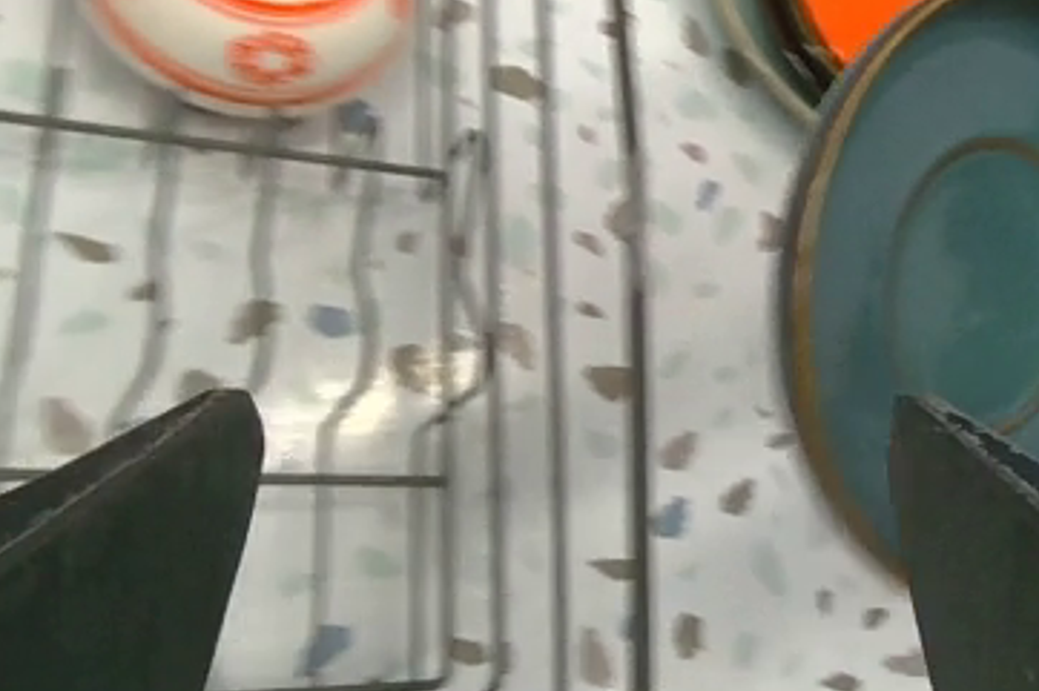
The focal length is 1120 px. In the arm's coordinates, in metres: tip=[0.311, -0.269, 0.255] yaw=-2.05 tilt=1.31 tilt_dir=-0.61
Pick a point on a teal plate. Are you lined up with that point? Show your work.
Teal plate: at (994, 170)
Going straight down, the gripper lands at: (255, 611)
Offset right in the image ≈ 0.121 m
Offset up in the image ≈ 0.084 m
Image right, in the arm's axes = (cos(yaw), sin(yaw)) = (cos(-2.05), sin(-2.05)) = (-0.461, -0.887)
Image up, in the arm's axes = (-sin(yaw), cos(yaw)) = (0.887, -0.461)
Move = offset right × image right + offset up × image up = 0.121 × (-0.461, -0.887) + 0.084 × (0.887, -0.461) = (0.019, -0.146) m
Goal = tip + move = (0.311, -0.269) + (0.019, -0.146) = (0.330, -0.415) m
Distance to move = √(0.019² + (-0.146)²) = 0.147 m
Lined up (within 0.02 m)? 0.147 ≥ 0.02, so no
